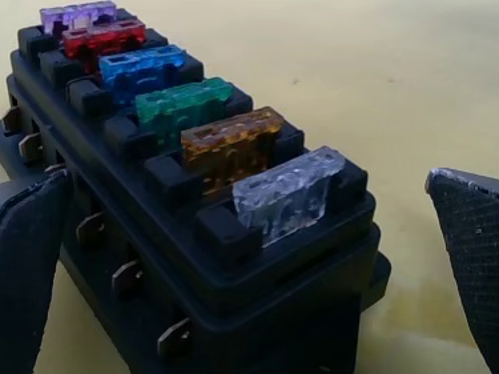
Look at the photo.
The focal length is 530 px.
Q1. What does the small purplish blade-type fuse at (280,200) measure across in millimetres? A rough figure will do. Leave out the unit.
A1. 12

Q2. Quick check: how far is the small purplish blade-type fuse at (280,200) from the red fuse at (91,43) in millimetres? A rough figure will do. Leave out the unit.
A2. 70

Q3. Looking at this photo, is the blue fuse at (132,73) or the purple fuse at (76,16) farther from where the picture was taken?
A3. purple fuse

